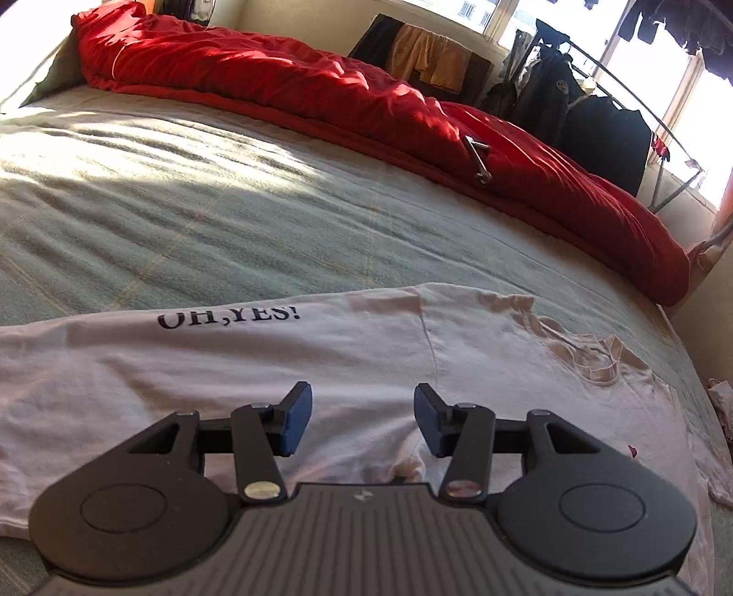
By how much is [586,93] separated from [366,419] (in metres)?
1.758

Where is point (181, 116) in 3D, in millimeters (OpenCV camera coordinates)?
(-293, -313, 431)

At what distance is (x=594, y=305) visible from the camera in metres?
0.446

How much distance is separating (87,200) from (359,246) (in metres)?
0.271

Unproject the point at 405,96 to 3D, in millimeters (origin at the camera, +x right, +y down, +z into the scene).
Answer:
(87, -434, 596)

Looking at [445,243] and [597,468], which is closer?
[597,468]

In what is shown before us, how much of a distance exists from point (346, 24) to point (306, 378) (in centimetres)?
226.7

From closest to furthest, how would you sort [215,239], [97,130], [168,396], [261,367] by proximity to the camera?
[168,396] → [261,367] → [215,239] → [97,130]

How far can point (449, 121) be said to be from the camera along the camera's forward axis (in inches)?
24.07

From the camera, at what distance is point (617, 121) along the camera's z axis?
1.257 metres

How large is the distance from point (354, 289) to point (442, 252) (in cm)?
15.1

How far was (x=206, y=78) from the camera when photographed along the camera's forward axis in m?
0.485

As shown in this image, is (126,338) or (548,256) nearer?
(126,338)

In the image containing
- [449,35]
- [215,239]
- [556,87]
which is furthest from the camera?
[449,35]

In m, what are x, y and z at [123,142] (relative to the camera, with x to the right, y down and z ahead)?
(-0.306, -0.214, 0.319)

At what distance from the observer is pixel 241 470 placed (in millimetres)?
68

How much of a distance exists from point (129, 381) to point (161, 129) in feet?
1.332

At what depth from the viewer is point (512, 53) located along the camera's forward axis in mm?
1406

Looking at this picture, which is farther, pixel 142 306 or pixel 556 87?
pixel 556 87

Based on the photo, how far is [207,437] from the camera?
3.30 inches

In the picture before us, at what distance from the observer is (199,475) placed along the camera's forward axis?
62mm

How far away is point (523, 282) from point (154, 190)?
433 millimetres

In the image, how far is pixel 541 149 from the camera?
67.9 centimetres
